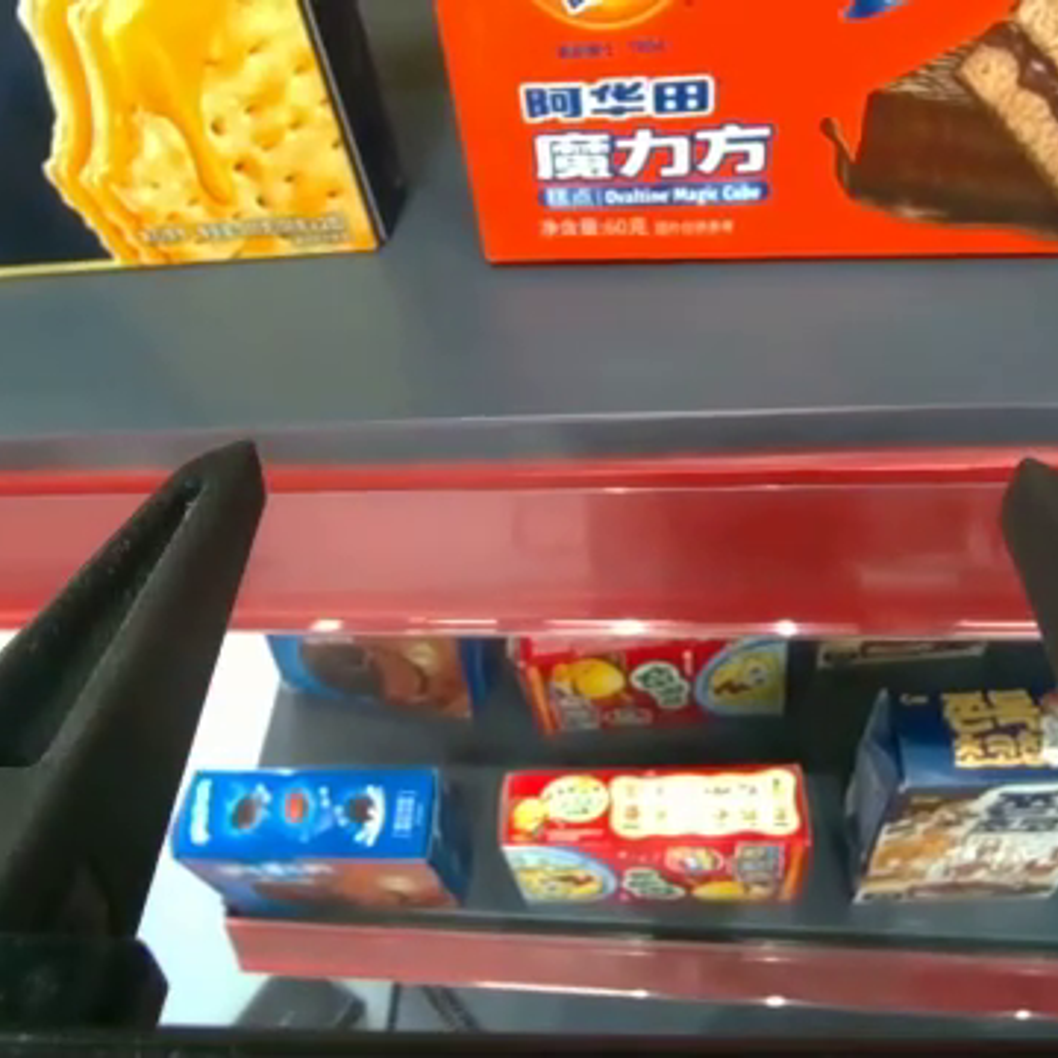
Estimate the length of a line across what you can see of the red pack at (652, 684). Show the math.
Actual size: about 14.7 cm
Opposite edges: (524, 684), (783, 684)
Size in pixels = 783 - 524 = 259 px
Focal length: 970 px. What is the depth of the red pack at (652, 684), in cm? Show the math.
Distance = focal length * actual size / size in pixels = 970 * 14.7 / 259 = 55.1 cm
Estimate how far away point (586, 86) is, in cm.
19.7
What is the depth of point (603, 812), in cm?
47.5
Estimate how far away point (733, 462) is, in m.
0.195
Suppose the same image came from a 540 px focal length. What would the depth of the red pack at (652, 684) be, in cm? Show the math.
Distance = focal length * actual size / size in pixels = 540 * 14.7 / 259 = 30.6 cm
